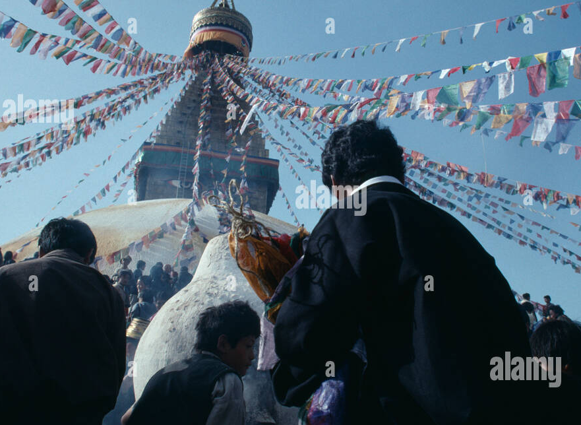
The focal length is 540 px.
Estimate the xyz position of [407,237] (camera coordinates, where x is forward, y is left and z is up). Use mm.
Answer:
(1678, -371, -78)

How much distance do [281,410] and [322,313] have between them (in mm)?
2363

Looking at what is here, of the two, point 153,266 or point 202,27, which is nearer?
point 153,266

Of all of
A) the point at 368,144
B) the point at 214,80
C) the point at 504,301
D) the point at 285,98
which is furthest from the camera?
the point at 214,80

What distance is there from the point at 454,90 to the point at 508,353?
531 cm

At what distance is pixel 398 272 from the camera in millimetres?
1679

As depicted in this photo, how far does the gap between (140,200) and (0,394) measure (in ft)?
66.5

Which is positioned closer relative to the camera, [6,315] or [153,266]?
[6,315]

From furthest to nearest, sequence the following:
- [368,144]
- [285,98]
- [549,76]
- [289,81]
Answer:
[285,98] > [289,81] > [549,76] > [368,144]

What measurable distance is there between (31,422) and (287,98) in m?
11.4

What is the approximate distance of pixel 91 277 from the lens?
104 inches

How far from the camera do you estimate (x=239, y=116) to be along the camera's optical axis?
20035mm

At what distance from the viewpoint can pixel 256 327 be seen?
2922 millimetres

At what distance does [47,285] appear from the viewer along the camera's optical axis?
2430mm

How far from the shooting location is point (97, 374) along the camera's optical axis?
2.36 metres

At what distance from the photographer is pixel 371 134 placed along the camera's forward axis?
210 centimetres

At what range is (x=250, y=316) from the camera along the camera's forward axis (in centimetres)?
292

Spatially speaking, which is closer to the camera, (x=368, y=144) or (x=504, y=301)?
(x=504, y=301)

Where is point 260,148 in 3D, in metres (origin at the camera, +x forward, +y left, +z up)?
(22.41, 1.23, 2.64)

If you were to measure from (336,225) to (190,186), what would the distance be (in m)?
20.2

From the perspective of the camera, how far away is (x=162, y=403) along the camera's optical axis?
2.51 m

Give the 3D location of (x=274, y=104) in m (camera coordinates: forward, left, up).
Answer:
(10.35, 0.29, 2.05)

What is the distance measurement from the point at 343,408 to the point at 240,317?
50.6 inches
